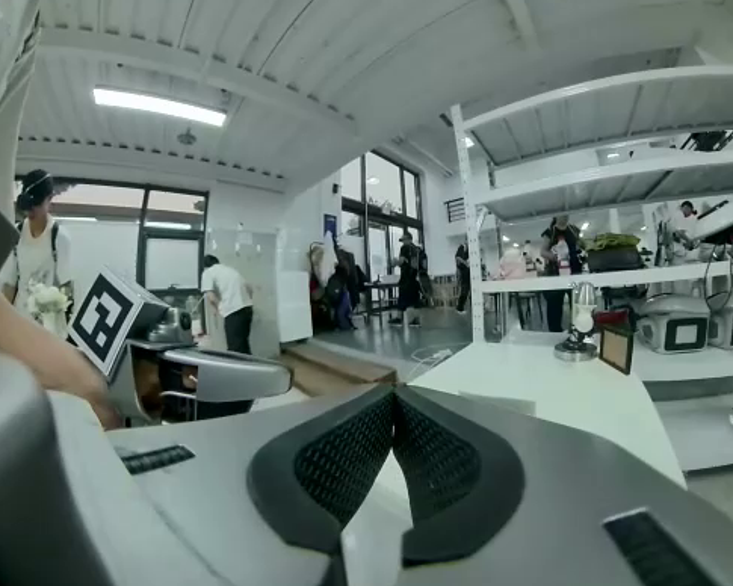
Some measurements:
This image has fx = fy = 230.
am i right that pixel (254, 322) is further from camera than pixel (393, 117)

yes

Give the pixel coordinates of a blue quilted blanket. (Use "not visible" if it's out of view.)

not visible

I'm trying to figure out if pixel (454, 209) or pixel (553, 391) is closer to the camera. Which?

The nearer to the camera, of pixel (454, 209) and pixel (553, 391), is pixel (553, 391).

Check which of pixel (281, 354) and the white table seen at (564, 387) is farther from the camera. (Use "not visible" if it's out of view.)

Between the white table seen at (564, 387) and pixel (281, 354), the one that lies farther from the camera is pixel (281, 354).

